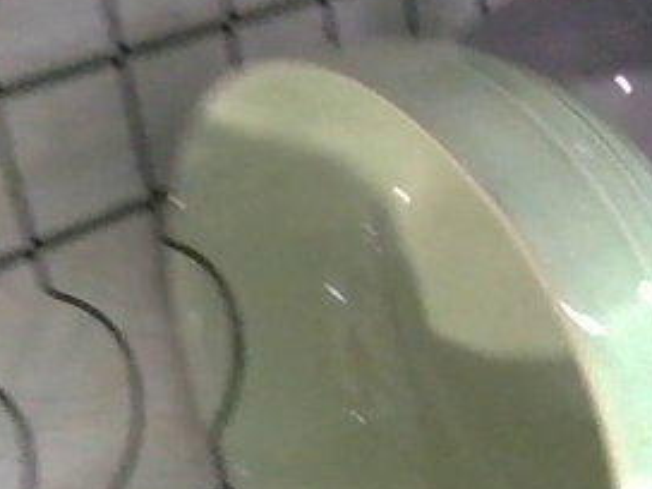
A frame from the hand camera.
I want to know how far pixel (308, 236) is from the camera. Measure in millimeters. around 244 mm
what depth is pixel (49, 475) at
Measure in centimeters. around 25.6 cm
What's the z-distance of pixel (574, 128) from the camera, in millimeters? around 177 mm
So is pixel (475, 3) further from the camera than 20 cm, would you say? yep
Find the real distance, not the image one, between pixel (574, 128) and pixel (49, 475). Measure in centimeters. around 16.9 cm
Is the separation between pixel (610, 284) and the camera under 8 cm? nope
